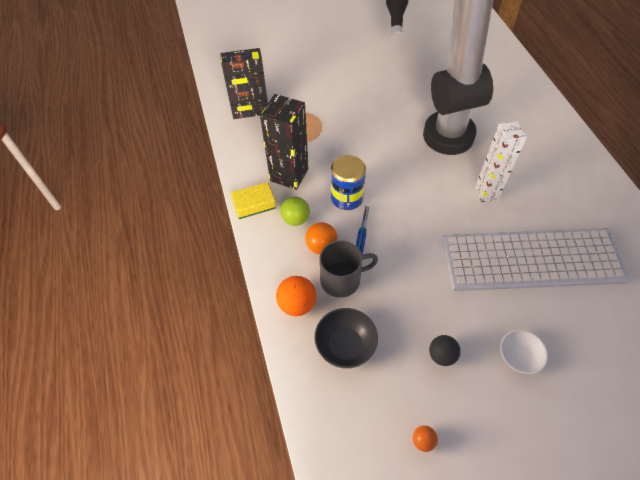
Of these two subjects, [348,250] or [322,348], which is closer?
[322,348]

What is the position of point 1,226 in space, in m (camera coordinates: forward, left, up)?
(2.101, 1.294, 0.055)

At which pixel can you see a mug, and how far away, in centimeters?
(342, 264), 108.9 centimeters

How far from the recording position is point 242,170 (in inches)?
48.72

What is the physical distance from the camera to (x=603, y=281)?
41.21 inches

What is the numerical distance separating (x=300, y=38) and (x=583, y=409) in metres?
1.185

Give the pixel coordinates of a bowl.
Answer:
[523, 351]

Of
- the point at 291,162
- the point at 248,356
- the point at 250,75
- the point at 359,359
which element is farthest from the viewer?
the point at 248,356

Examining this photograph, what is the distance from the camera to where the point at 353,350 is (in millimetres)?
987

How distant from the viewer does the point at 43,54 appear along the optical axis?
2684 millimetres

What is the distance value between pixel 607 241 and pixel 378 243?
1.581ft

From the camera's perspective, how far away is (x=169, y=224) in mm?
2092

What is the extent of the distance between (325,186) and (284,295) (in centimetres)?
33.2

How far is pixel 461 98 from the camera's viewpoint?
1116mm

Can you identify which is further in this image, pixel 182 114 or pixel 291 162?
pixel 182 114

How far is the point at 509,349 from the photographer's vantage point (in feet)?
3.224

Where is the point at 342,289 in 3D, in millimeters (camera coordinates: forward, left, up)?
(1021, -44, -98)

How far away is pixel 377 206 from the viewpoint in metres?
1.174

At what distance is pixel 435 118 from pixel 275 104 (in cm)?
43.3
